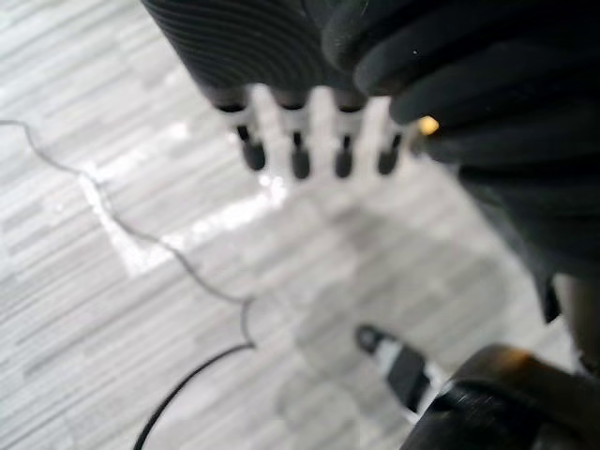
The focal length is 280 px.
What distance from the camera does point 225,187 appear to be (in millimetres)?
690

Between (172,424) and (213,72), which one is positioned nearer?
(213,72)

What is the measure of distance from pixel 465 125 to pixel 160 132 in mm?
814

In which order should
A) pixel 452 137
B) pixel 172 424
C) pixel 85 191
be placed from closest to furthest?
pixel 452 137, pixel 172 424, pixel 85 191

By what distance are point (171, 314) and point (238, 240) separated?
0.211 metres

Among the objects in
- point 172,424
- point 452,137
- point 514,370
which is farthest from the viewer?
point 172,424

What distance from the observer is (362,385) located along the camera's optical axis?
571mm

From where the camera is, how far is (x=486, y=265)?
0.608 m

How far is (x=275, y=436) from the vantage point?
555mm

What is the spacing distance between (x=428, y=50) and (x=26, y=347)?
0.871m

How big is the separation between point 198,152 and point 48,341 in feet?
1.730

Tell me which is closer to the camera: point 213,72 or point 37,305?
point 213,72

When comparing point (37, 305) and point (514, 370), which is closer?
point (514, 370)

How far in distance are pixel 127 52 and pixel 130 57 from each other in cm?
2.4

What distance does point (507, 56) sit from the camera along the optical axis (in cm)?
7.5

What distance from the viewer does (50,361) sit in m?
0.590

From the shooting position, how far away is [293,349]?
1.934ft

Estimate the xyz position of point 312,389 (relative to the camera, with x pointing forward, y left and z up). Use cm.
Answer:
(57.2, -0.8, -31.1)

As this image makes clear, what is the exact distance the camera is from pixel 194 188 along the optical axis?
27.40 inches

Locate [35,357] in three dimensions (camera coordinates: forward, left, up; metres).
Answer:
(0.594, 0.576, -0.259)

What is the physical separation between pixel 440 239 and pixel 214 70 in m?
0.629

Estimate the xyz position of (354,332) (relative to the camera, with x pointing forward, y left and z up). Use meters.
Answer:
(0.593, -0.096, -0.204)

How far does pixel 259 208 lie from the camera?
671 millimetres
